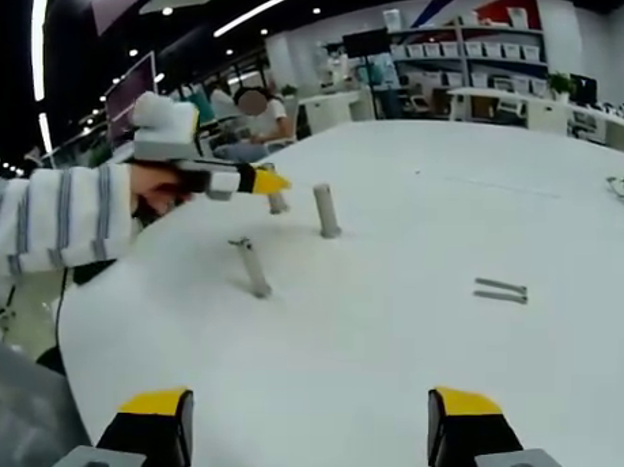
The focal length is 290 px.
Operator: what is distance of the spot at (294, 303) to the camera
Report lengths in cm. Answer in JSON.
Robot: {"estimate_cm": 26.3}
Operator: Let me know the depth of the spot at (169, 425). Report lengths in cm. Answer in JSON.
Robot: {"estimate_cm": 6.7}
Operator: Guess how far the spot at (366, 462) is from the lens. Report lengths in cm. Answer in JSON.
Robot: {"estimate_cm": 12.5}
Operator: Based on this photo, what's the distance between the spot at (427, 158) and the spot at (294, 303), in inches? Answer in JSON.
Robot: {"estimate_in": 17.9}
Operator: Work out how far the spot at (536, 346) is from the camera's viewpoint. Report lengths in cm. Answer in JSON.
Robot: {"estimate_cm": 15.6}
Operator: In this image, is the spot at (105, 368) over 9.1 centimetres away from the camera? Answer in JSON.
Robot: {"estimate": true}
